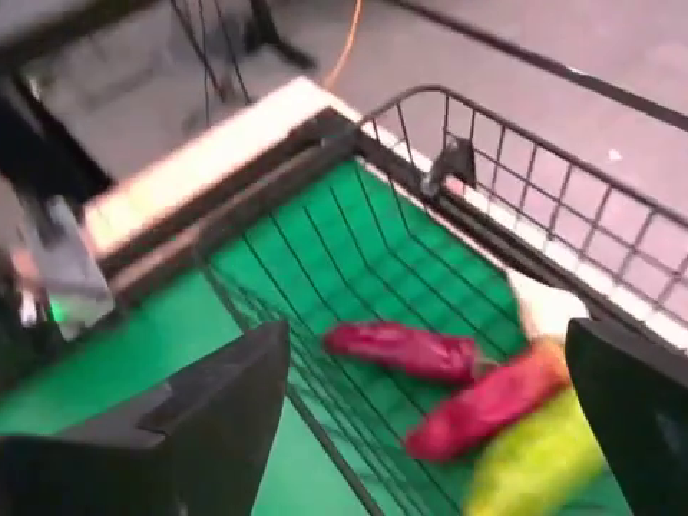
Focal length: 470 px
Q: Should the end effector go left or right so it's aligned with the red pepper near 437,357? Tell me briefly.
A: Right, as far as I can tell.
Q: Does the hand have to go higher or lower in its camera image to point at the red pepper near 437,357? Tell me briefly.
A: Nudge it down.
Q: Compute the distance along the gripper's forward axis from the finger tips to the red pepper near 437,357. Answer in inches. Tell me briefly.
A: About 7.8 inches.
